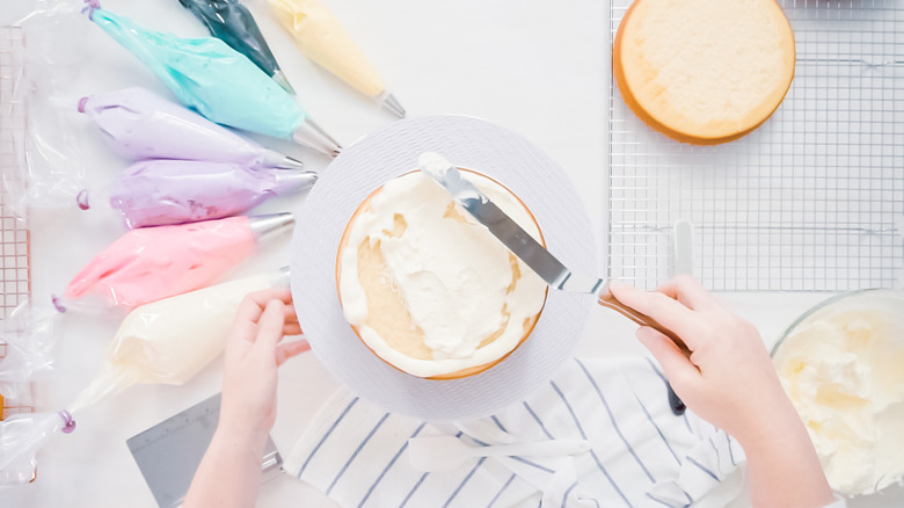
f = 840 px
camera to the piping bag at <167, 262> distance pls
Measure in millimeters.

830 mm

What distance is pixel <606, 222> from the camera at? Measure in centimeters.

89.1 cm

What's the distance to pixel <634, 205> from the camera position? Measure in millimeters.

887 mm

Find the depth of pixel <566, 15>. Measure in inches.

35.3 in

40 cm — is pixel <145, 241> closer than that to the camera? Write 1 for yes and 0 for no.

0

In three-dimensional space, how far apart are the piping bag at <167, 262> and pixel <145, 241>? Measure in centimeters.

3.0 cm

